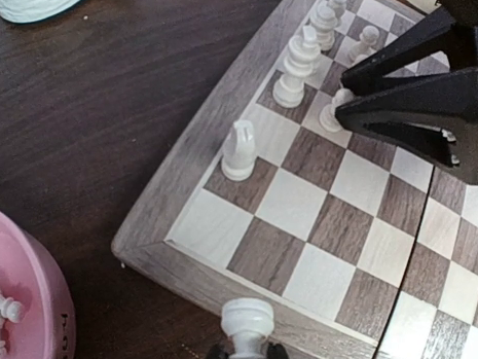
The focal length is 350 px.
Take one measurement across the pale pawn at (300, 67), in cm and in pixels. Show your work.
Actual size ≈ 1.6 cm
Edge pixels: (283, 61), (311, 71)
Apparent size = √((311 - 283)² + (71 - 61)²) = 30 px
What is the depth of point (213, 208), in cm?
17.2
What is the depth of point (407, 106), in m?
0.129
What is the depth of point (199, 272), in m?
0.160
